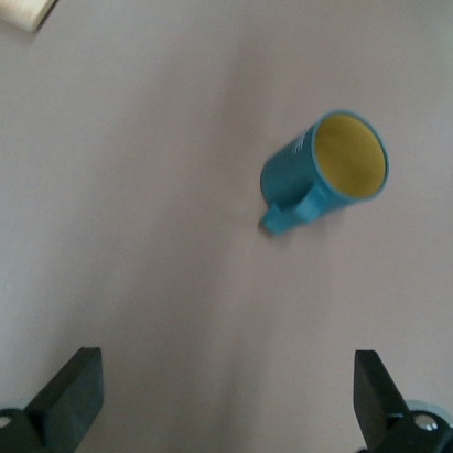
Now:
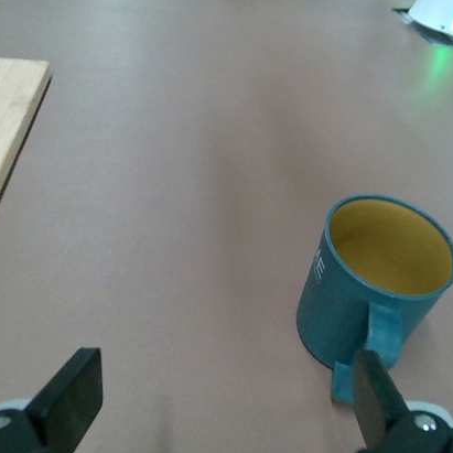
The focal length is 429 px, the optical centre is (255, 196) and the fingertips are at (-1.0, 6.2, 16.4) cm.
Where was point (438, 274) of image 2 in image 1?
[366, 189]
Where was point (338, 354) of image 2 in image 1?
[277, 199]
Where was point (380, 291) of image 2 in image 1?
[324, 180]
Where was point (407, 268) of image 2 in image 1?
[351, 174]
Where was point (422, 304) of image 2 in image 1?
[344, 201]
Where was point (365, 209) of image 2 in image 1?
[349, 123]
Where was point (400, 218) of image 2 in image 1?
[367, 140]
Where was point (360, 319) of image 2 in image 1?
[304, 189]
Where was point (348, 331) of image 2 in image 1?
[292, 192]
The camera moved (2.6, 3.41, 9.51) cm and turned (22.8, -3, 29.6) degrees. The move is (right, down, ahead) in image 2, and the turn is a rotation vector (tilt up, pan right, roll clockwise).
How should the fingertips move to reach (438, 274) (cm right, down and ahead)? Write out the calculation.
Same point in image 1: (366, 189)
Lens distortion: small
Corrected for the turn = (366, 189) rotated by (-22.8, 3, -29.6) degrees = (421, 295)
Shift in y = 295 − 274 = 21 px
Pixels from centre = 295 − 196 = 99 px
Depth = (focal length × move down − pixels from centre × move ahead) ÷ shift = (429 × 3.41 − 99 × 9.51) ÷ 21 = (1462.89 − 941.49) ÷ 21 = 521.4 ÷ 21 = 24.8 cm
Right of the camera = (x − centre x) × depth ÷ focal length = (438 − 255) × 24.8 ÷ 429 = 10.6 cm
Down from the camera = (y − centre y) × depth ÷ focal length = (274 − 196) × 24.8 ÷ 429 = 4.5 cm
From the fingertips = (right, down, depth) − fingertips = (10.6, 4.5, 24.8) − (-1.0, 6.2, 16.4) = (11.6, -1.7, 8.4) cm
Between the fingers? no
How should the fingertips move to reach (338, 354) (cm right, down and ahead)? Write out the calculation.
Same point in image 1: (277, 199)
Lens distortion: small, but the point shifts too little to triangulate reliably
Estimated depth ≈ 26.8 cm
Right of the camera = (x − centre x) × depth ÷ focal length = (338 − 255) × 26.8 ÷ 429 = 5.2 cm
Down from the camera = (y − centre y) × depth ÷ focal length = (354 − 196) × 26.8 ÷ 429 = 9.9 cm
From the fingertips = (right, down, depth) − fingertips = (5.2, 9.9, 26.8) − (-1.0, 6.2, 16.4) = (6.2, 3.7, 10.4) cm
Between the fingers? no
